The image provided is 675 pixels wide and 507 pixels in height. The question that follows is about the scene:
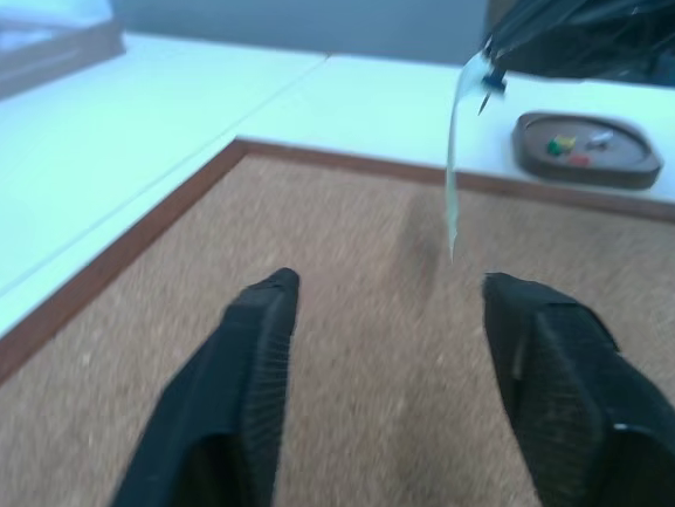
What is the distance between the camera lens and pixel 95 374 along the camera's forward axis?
0.171 metres

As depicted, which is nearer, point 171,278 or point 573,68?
point 573,68

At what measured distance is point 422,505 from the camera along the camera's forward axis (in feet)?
0.430

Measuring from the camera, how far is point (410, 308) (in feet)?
0.637

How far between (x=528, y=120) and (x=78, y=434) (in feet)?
1.123

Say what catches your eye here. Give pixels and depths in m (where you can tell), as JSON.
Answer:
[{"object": "dark red tray", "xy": [584, 149], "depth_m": 0.313}, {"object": "green note", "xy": [454, 164]}]

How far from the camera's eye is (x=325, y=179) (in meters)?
0.281

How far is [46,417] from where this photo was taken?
0.157 m

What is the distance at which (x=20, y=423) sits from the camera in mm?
156

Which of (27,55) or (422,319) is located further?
(27,55)

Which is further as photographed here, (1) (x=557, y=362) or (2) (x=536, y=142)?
(2) (x=536, y=142)

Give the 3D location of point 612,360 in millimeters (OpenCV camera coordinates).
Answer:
(39, 15, 64)

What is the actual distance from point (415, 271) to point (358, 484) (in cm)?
10.2

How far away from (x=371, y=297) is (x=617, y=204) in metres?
0.161

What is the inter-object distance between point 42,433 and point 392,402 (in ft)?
0.382

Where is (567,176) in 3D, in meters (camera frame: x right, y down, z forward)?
(0.152, -0.051, 0.297)

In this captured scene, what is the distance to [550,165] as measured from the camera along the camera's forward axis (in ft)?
0.974

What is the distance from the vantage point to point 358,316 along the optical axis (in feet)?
0.627
